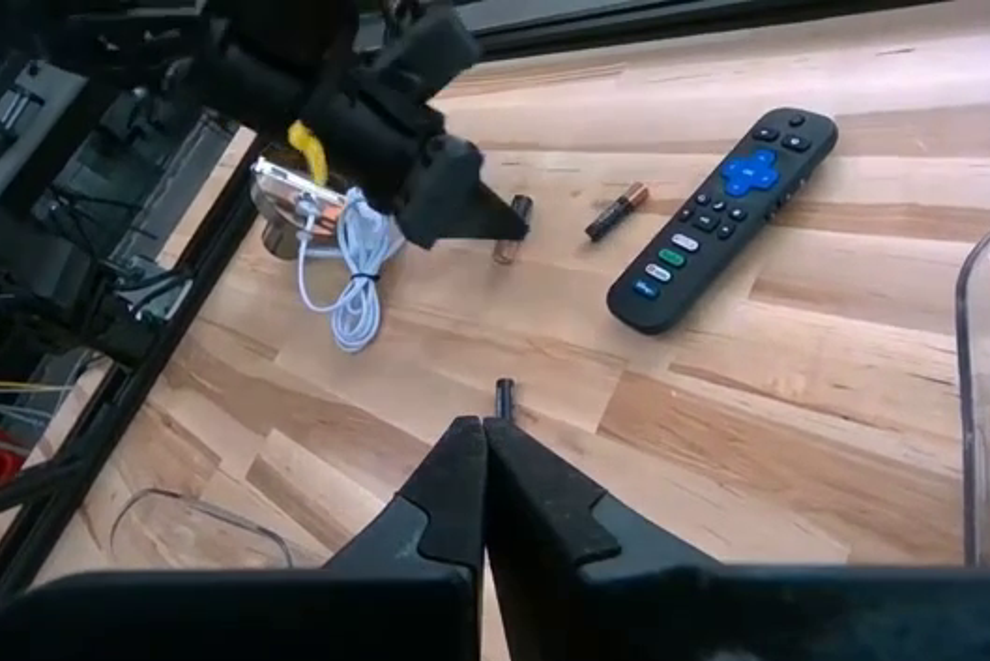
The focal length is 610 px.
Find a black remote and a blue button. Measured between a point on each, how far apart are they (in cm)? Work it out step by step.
Black remote: pixel (766, 169), depth ≈ 30.5 cm
Blue button: pixel (646, 289), depth ≈ 31.3 cm
Offset in the image plane ≈ 8.3 cm
Depth offset = 31.3 - 30.5 = 0.8 cm
Straight-line distance = sqrt(offset in the image plane^2 + depth offset^2) = sqrt(8.3^2 + 0.8^2) = 8.3 cm
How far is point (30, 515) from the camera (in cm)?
61.0
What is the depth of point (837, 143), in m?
0.311
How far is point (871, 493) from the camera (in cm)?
23.8
